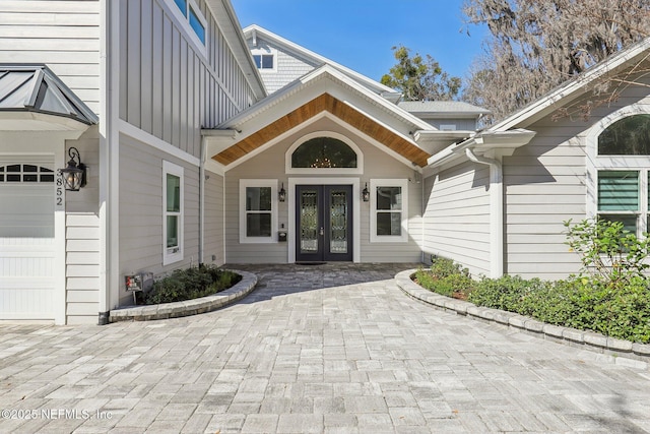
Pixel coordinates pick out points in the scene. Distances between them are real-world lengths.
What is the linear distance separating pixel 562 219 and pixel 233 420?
18.7 ft

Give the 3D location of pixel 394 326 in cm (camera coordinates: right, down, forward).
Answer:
(89, 140, 466)

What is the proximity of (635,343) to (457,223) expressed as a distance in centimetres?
386

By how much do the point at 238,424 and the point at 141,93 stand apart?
4640 millimetres

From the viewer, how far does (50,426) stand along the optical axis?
8.11 ft

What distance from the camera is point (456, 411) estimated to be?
2.67m

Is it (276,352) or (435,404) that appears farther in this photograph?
(276,352)

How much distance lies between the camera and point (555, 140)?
19.1ft

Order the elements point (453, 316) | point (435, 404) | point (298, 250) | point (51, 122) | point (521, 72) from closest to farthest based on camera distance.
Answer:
1. point (435, 404)
2. point (51, 122)
3. point (453, 316)
4. point (298, 250)
5. point (521, 72)

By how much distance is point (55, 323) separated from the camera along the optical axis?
4.65 meters

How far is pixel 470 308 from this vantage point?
195 inches

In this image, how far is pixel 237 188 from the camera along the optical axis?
32.7 ft

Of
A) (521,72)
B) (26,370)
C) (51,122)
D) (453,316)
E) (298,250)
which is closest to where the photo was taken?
(26,370)

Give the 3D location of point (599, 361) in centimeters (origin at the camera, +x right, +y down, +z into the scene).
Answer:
(268, 141, 356)

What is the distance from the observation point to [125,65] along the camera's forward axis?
15.7 feet

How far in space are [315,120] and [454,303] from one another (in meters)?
6.33

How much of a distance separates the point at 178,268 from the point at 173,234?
24.9 inches

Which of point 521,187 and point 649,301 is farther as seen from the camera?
point 521,187

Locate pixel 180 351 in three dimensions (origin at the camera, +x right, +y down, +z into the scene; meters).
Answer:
(-1.51, 1.40, 3.82)

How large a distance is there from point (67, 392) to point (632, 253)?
5934 millimetres

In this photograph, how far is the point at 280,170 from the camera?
32.7 feet

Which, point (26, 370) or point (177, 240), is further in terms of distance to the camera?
point (177, 240)

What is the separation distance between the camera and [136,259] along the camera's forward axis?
16.8ft
